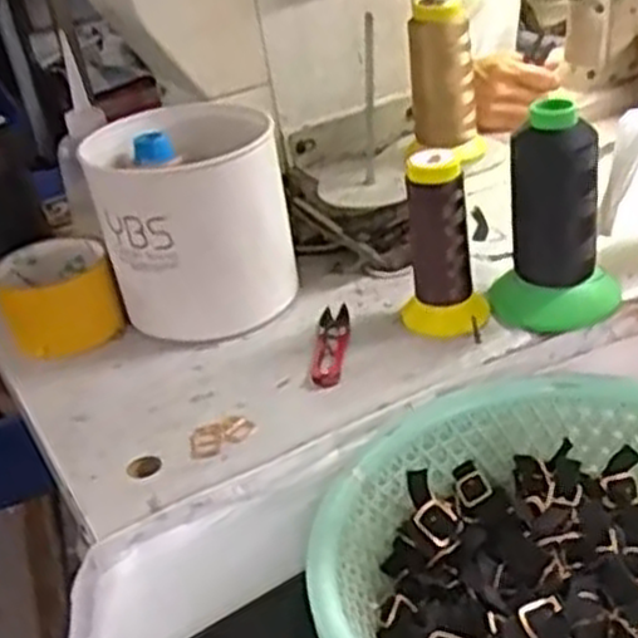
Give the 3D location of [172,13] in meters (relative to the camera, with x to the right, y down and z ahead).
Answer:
(-0.117, -0.246, 0.806)

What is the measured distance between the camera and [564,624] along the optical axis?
0.433 metres

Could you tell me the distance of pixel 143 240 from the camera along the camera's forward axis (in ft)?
2.147

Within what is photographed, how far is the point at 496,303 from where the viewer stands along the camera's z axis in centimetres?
64.5

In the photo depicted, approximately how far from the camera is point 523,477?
22.19 inches

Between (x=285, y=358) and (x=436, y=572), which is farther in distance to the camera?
(x=285, y=358)

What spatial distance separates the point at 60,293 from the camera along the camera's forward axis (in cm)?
71.5

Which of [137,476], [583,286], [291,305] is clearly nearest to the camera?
[137,476]

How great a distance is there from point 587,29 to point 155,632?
0.694 metres

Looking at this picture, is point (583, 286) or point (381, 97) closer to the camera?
point (583, 286)

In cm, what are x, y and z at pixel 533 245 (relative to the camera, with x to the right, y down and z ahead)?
(14.0, -4.8, 61.6)

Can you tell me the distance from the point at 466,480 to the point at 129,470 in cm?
19.8

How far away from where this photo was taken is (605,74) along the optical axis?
948 millimetres

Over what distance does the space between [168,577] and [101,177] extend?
27.7 cm

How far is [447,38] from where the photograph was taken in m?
0.677

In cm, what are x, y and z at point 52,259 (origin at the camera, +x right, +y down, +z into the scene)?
(-20.7, -4.5, 77.2)

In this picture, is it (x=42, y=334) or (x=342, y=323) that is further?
(x=42, y=334)

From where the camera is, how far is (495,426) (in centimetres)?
57.9

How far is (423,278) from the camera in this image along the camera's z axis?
62.3cm

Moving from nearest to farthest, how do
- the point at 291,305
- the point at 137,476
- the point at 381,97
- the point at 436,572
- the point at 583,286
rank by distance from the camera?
the point at 436,572 < the point at 137,476 < the point at 583,286 < the point at 291,305 < the point at 381,97

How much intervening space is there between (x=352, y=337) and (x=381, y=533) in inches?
6.36

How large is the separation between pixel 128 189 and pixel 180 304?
0.301ft

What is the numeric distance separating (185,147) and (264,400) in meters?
0.242
